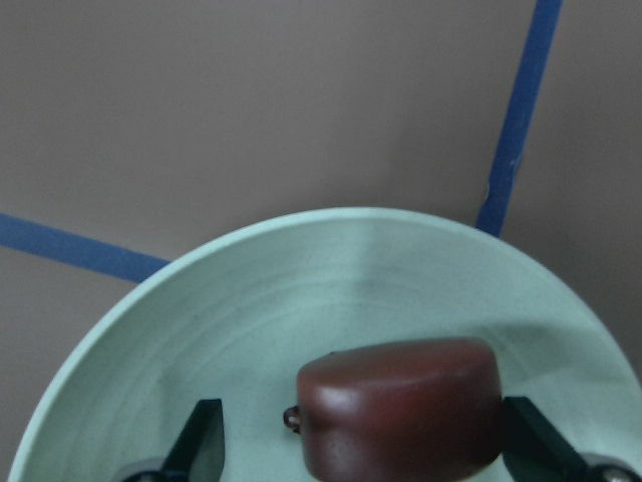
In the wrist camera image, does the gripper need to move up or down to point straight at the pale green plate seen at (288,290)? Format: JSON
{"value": "up"}
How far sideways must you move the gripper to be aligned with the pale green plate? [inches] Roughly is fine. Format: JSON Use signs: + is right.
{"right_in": -1}
